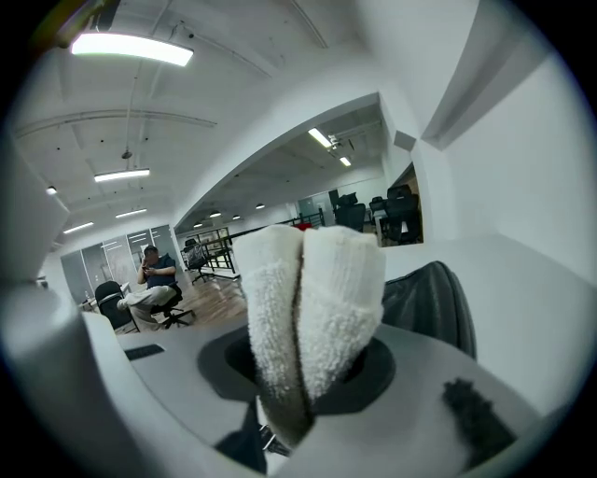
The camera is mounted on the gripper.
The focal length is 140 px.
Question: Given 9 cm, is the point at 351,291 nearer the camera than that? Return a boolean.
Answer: true

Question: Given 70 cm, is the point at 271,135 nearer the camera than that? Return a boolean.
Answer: false

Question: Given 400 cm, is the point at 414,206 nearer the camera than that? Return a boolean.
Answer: true

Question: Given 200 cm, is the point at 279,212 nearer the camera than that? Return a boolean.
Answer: false

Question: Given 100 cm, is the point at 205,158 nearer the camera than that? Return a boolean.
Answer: false

